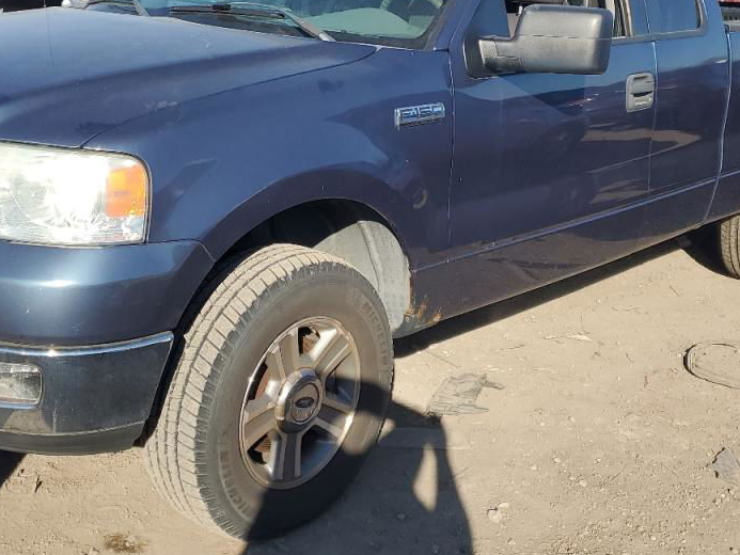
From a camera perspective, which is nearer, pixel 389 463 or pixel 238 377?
pixel 238 377

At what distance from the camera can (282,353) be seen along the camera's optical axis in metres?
2.96

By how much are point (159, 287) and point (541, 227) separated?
179 centimetres

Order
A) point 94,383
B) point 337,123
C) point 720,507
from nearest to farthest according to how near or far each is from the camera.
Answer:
point 94,383 < point 337,123 < point 720,507

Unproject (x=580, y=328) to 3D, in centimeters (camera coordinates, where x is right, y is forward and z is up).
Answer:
(101, 511, -24)

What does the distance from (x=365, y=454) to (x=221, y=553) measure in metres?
0.54

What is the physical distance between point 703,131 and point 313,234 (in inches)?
87.5

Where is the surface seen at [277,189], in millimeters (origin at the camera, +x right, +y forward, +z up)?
(-252, 2793, 239)

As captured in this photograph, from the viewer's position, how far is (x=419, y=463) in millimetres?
3652

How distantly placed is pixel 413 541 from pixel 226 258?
1.03 meters

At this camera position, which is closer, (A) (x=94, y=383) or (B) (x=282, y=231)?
(A) (x=94, y=383)

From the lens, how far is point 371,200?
10.2 ft

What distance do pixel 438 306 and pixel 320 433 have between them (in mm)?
658

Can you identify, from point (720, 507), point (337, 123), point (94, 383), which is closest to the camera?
point (94, 383)

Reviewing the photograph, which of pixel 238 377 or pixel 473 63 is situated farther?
pixel 473 63

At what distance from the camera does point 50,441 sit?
8.39 ft

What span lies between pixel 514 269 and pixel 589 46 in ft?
3.04

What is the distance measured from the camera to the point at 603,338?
16.4 feet

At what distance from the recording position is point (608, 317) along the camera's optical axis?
17.4ft

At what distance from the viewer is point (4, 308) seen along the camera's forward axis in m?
2.41

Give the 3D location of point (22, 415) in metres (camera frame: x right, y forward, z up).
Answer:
(-0.84, 2.52, -0.34)

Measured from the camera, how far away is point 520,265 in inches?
153

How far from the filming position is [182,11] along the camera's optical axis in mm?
3696
